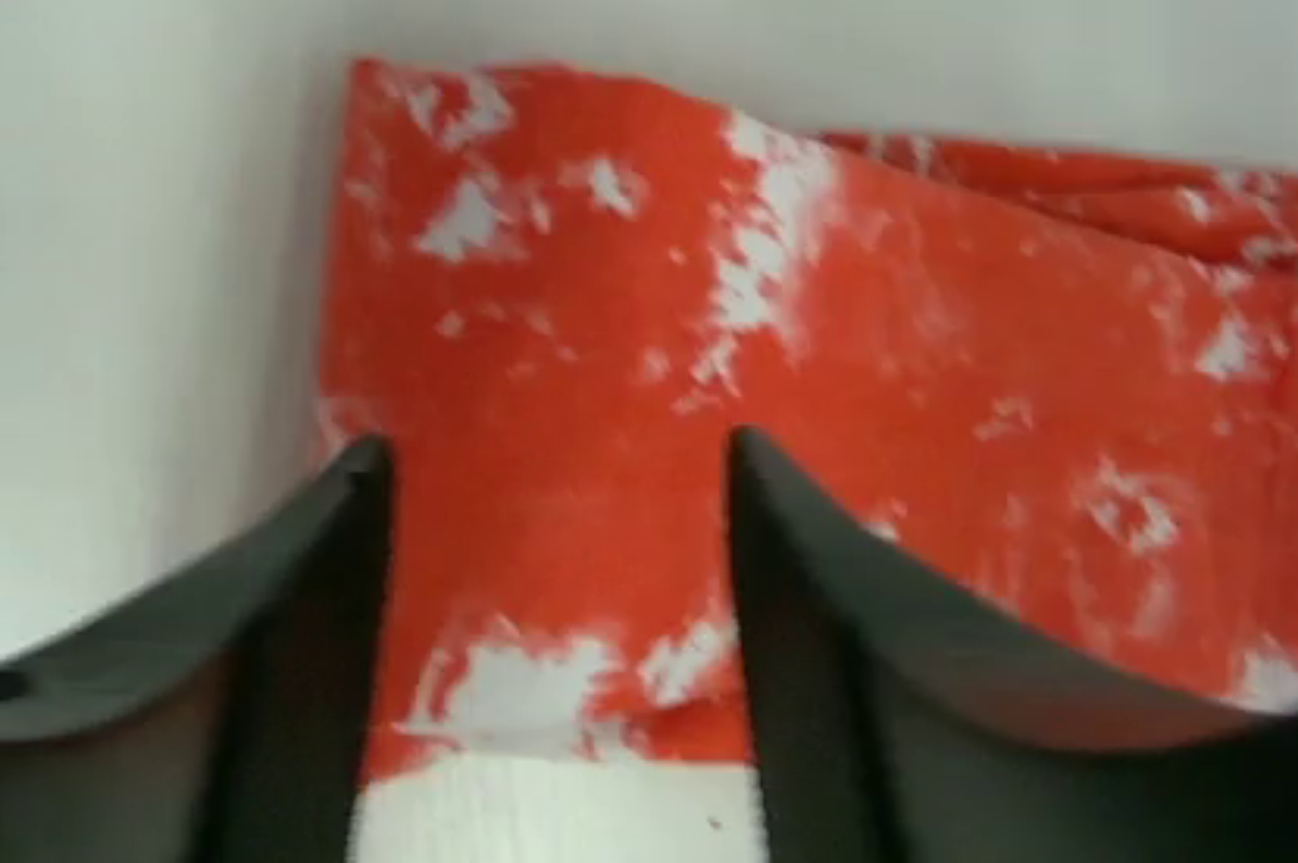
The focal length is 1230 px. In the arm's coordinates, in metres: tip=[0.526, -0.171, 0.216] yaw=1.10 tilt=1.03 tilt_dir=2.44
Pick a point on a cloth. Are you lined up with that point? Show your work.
Cloth: pixel (1202, 414)
Going straight down, the gripper lands at: (292, 443)
Offset right in the picture ≈ 0.322 m
Offset up in the picture ≈ 0.008 m
Picture right, in the arm's axes = (cos(yaw), sin(yaw)) = (cos(1.10), sin(1.10)) = (0.454, 0.891)
Picture up, in the arm's axes = (-sin(yaw), cos(yaw)) = (-0.891, 0.454)
Move = offset right * picture right + offset up * picture up = 0.322 * (0.454, 0.891) + 0.008 * (-0.891, 0.454) = (0.139, 0.291) m
New position = tip + move = (0.526, -0.171) + (0.139, 0.291) = (0.665, 0.120) m
Distance to move = sqrt(0.139^2 + 0.291^2) = 0.322 m
Lined up (within 0.02 m)? 0.322 >= 0.02, so no
